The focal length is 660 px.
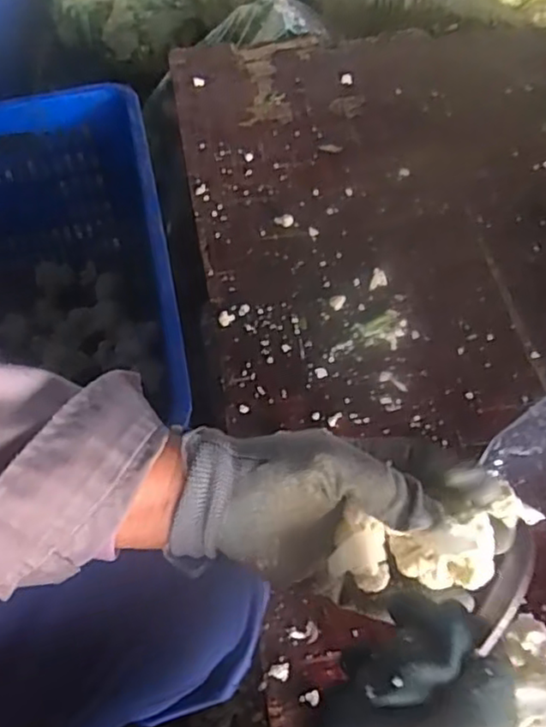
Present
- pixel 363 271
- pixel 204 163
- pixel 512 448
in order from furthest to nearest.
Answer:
1. pixel 204 163
2. pixel 363 271
3. pixel 512 448

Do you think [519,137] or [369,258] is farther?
[519,137]

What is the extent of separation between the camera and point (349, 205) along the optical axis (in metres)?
0.689

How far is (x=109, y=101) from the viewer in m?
0.821

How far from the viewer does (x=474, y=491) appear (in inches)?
13.95

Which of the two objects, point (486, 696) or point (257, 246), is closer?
point (486, 696)

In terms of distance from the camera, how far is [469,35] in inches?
34.20

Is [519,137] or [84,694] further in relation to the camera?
[519,137]

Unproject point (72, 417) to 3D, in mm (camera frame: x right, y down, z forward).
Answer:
(-105, 28, 339)

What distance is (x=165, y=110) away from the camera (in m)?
0.996

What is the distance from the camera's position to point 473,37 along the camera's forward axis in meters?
0.865

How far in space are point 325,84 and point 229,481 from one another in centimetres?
59.7

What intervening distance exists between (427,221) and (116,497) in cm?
47.0

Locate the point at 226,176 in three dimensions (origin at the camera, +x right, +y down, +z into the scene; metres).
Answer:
(-0.051, -0.200, 0.709)

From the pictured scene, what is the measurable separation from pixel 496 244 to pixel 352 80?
28.6cm

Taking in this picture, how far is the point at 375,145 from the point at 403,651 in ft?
1.964

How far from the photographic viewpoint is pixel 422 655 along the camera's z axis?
0.921 ft

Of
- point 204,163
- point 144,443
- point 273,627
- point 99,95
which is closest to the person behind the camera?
point 144,443

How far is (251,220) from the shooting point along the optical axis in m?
0.675

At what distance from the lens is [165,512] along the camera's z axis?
1.142ft

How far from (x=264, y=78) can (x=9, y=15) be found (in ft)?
2.253

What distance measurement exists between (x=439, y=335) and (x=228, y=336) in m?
0.185

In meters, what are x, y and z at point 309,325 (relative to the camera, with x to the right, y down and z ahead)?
(0.031, -0.034, 0.599)
